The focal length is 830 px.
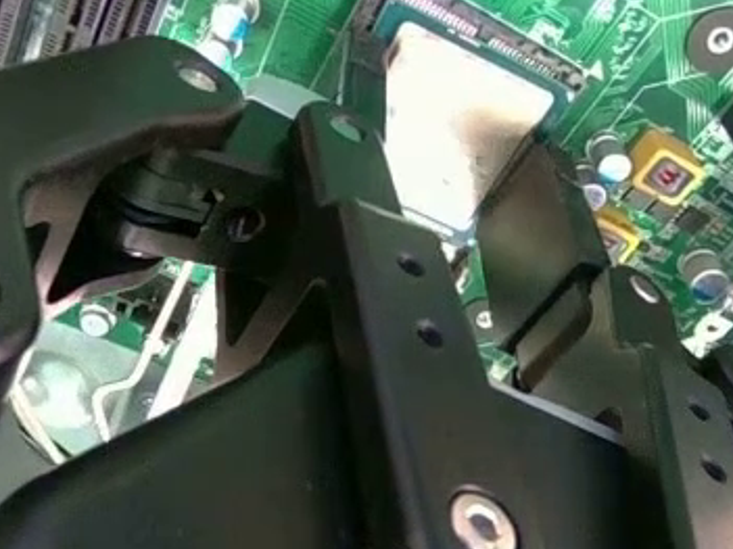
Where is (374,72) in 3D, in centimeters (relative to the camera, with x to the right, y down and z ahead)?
(0.1, -3.4, 13.9)

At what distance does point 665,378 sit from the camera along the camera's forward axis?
102 mm

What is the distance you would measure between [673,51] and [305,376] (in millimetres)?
103

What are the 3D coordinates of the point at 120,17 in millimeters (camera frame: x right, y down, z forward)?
(-42, -44, 143)

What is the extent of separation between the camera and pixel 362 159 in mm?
113

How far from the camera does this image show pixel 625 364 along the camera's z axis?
4.25 inches

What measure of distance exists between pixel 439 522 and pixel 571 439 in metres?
0.033

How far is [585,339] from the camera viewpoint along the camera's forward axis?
12.0 cm

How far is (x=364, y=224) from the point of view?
9.6 centimetres

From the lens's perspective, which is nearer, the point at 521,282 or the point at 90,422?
the point at 521,282

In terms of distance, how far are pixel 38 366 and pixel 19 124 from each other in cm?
14.0

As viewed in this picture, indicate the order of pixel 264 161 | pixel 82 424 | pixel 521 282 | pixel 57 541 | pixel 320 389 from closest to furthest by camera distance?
pixel 57 541, pixel 320 389, pixel 264 161, pixel 521 282, pixel 82 424

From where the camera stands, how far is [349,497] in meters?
0.073

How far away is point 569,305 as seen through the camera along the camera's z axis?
12.7cm

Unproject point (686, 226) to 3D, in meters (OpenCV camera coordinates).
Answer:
(0.066, -0.010, 0.170)

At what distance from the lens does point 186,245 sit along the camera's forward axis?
0.380 ft

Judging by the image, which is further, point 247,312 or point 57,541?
point 247,312

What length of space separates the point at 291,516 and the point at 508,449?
2.2cm

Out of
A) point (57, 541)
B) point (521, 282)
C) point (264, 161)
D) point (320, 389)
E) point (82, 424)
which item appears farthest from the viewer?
point (82, 424)

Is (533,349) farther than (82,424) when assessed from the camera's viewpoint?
No

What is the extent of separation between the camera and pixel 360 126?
4.72 inches

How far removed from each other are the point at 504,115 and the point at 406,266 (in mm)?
66

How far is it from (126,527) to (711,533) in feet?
0.185
